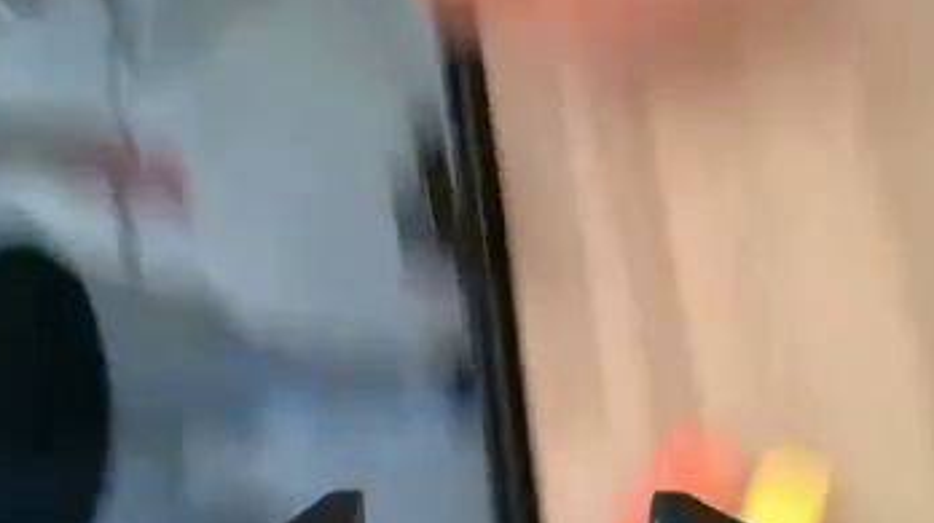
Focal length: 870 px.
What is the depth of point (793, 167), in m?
0.368
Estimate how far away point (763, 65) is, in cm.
37.9
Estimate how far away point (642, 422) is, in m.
0.405
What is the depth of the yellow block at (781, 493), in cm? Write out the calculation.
Physical size ~ 3.1 cm
Endpoints: (749, 483), (825, 508)
Apparent size = sqrt((825 - 749)**2 + (508 - 483)**2) = 80 px
Depth = focal length * physical size / apparent size = 870 * 3.1 / 80 = 33.7 cm
